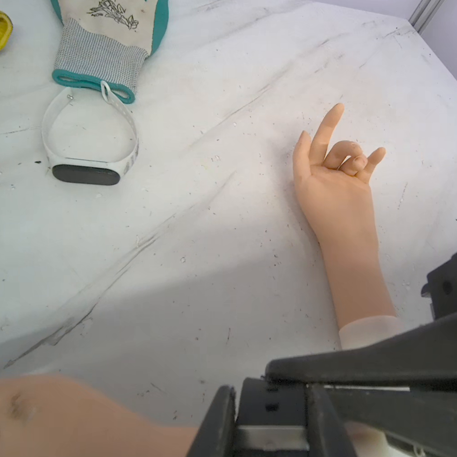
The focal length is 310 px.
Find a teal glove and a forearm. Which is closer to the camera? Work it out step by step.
Teal glove: pixel (116, 21), depth ≈ 32.8 cm
Forearm: pixel (357, 285), depth ≈ 24.6 cm
Compare the depths: 24.6 < 32.8
Closer: forearm
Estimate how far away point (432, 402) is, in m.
0.09
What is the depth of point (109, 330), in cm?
20.6
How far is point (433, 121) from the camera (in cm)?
50.7
